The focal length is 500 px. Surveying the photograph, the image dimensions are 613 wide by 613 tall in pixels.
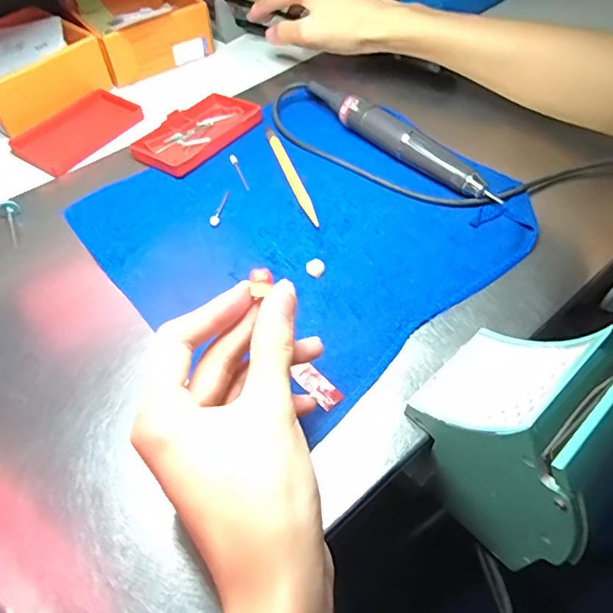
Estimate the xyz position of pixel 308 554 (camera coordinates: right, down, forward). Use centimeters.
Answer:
(0.1, 9.3, 18.9)

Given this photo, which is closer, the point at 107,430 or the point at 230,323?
the point at 230,323

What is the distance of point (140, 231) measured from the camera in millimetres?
382

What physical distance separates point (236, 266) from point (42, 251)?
0.160m

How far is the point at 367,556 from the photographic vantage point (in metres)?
0.402

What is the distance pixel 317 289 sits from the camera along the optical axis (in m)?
0.345

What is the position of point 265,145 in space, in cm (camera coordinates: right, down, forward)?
(-3.6, -14.1, 44.1)

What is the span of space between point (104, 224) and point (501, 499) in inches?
13.11

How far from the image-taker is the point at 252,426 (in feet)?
0.691

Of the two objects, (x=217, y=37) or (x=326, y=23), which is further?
(x=217, y=37)

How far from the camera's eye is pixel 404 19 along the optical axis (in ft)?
1.473

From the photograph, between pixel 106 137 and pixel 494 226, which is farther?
pixel 106 137

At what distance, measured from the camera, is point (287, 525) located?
0.622 feet

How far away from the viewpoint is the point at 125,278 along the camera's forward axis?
356mm

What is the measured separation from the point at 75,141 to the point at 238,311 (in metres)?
0.325

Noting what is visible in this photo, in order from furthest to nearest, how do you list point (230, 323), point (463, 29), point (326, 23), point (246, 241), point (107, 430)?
point (326, 23) → point (463, 29) → point (246, 241) → point (107, 430) → point (230, 323)

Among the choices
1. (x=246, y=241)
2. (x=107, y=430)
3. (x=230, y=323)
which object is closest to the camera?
(x=230, y=323)

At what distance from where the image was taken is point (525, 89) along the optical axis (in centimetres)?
42.8

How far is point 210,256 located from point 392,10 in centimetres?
28.9

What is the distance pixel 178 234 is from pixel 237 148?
0.114 m

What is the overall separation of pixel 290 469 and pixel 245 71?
0.487 metres

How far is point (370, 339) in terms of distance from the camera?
32.2cm

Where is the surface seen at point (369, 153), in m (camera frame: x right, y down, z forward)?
(0.055, -0.133, 0.438)
